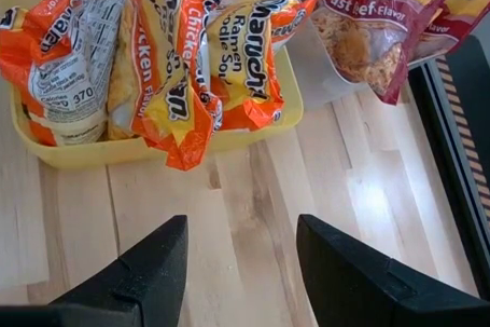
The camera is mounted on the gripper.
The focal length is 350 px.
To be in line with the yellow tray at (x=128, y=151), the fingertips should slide 2.6 in to the left.
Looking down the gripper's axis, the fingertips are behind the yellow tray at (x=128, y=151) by 4.6 in.
